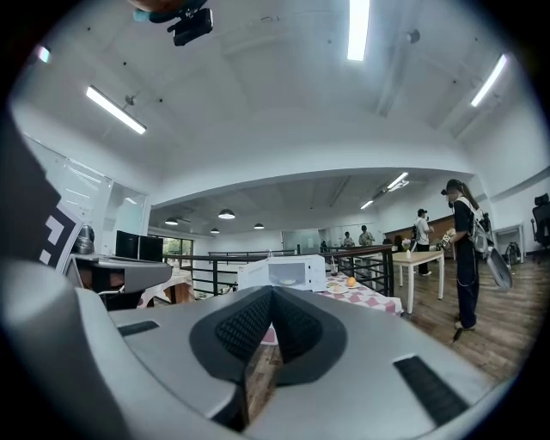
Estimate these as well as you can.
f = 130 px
Prompt: How far do you reckon point x=192, y=182 is from the microwave at pixel x=283, y=271? No need to be exact.
Response: approx. 234 cm

Prompt: Which is nearest the camera out of the microwave at pixel x=283, y=271 and point x=330, y=277?
Response: the microwave at pixel x=283, y=271

Prompt: Find the distance between point x=241, y=232 and the camera. No need to be exact.
Response: approx. 552 cm

